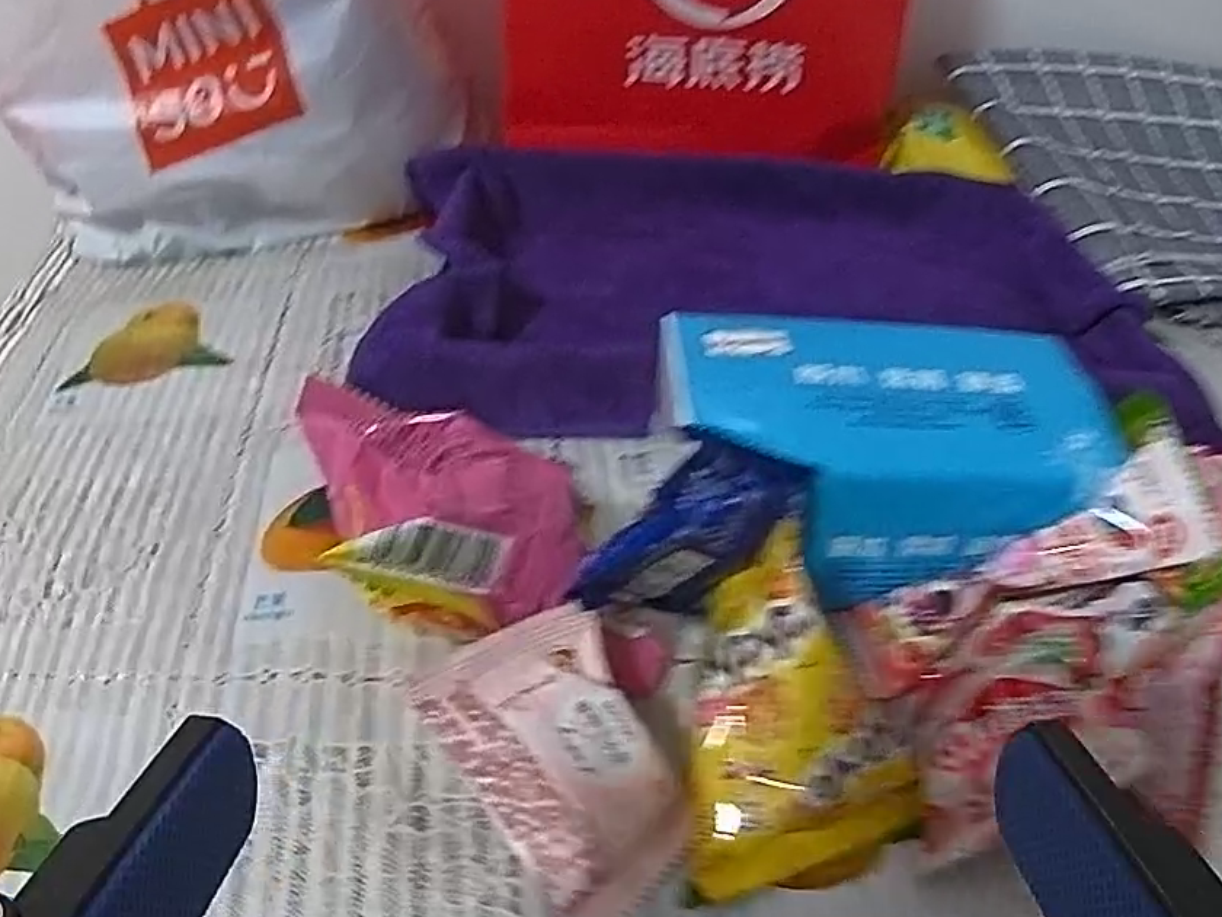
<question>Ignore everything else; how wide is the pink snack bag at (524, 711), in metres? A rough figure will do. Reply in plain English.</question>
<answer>The pink snack bag at (524, 711) is approximately 0.04 metres in width.</answer>
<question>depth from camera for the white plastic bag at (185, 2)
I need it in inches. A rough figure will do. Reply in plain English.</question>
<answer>The white plastic bag at (185, 2) appears at a camera distance of 14 inches.</answer>
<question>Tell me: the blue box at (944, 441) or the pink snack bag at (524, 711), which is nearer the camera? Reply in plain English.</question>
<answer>The blue box at (944, 441) and the pink snack bag at (524, 711) differ in depth, and the closer of them is the pink snack bag.</answer>
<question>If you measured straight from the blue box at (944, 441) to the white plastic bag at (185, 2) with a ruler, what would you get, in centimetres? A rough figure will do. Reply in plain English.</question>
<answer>As the crow flies, the blue box at (944, 441) to the white plastic bag at (185, 2) is 39 centimetres.</answer>
